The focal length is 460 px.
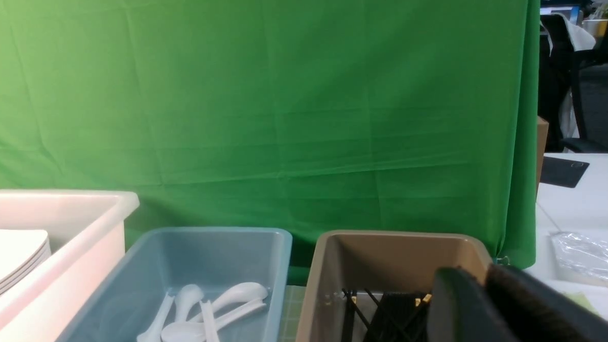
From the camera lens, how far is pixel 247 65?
0.618 meters

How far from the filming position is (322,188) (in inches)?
26.40

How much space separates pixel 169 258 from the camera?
694 millimetres

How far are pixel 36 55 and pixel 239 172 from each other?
0.326 metres

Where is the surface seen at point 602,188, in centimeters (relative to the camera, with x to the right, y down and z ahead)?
(66.4, 3.9, 103.2)

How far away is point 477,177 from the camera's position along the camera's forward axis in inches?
24.92

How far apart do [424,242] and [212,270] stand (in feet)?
1.033

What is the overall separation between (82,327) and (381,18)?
0.493m

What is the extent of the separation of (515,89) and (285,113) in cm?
29.5

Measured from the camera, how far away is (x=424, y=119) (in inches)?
24.15

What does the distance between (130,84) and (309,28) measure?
26.3 cm

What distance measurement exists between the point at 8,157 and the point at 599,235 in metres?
1.003

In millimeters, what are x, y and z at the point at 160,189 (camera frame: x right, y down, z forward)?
(-219, 28, 710)

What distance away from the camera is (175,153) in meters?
0.683

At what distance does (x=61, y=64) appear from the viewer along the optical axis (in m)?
0.657

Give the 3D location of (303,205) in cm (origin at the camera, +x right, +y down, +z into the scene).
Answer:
(-0.1, 5.1, 68.5)

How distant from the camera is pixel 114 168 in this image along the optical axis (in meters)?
0.709

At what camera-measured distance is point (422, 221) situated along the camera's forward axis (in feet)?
2.190
